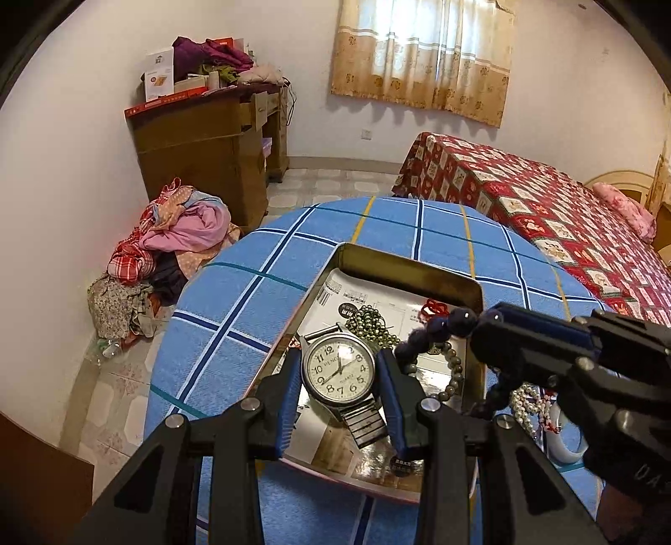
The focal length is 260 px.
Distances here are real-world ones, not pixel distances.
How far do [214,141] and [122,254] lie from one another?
23.71 inches

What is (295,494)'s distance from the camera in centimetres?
12.6

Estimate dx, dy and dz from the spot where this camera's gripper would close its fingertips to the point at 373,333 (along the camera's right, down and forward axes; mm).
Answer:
(30, 4, 89)

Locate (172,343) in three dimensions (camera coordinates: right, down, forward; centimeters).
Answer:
(-14.8, 4.9, 19.3)

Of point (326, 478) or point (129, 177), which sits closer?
point (326, 478)

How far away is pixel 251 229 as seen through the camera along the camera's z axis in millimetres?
1225

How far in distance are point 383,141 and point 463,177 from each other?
1.448 meters

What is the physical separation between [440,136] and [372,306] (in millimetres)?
1212

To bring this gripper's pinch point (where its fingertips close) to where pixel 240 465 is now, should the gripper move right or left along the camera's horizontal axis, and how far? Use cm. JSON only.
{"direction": "left", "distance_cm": 2.4}

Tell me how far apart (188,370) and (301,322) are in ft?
0.347

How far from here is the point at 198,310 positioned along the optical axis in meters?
0.220

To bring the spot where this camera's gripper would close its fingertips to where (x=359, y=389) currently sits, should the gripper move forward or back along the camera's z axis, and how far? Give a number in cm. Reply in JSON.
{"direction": "back", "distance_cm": 2.6}

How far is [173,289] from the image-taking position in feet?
3.003

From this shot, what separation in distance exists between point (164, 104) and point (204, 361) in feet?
3.687

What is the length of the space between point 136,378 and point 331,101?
216.7cm

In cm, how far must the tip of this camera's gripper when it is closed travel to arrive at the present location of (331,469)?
8.7

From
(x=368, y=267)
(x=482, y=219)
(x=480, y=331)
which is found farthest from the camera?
(x=482, y=219)

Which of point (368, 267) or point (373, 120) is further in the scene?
point (373, 120)

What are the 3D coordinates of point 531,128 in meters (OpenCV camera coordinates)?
(1.796, -1.494, 1.529)

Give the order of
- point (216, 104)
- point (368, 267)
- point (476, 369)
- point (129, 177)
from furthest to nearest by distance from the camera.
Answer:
point (129, 177)
point (216, 104)
point (368, 267)
point (476, 369)

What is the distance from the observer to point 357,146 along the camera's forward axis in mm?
1938

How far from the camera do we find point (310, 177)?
6.341 feet

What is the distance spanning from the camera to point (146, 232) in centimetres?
82.6

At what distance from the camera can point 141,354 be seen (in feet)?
2.559

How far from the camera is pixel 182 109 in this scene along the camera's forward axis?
0.722 metres

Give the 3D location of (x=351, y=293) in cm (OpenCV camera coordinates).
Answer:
(1.3, 0.4, 25.6)

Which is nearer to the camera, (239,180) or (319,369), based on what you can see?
(319,369)
